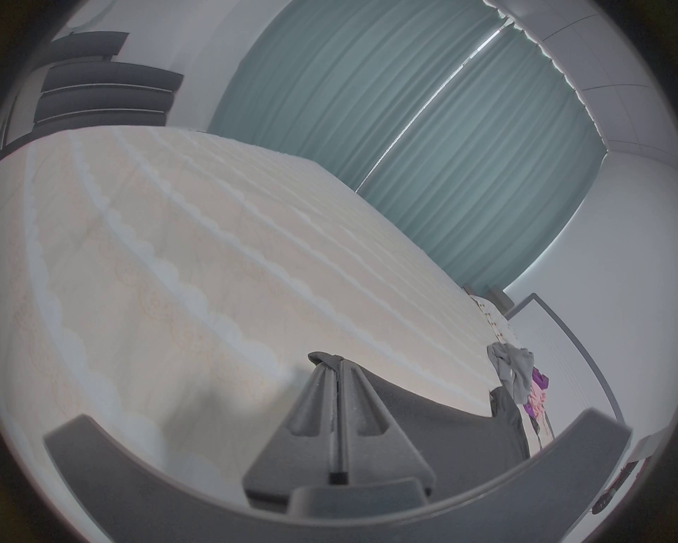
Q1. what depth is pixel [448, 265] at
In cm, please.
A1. 153.2

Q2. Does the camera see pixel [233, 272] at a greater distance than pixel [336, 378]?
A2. yes

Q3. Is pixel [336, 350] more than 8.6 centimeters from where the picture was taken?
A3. yes

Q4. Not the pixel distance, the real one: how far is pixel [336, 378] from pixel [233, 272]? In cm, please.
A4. 11.7

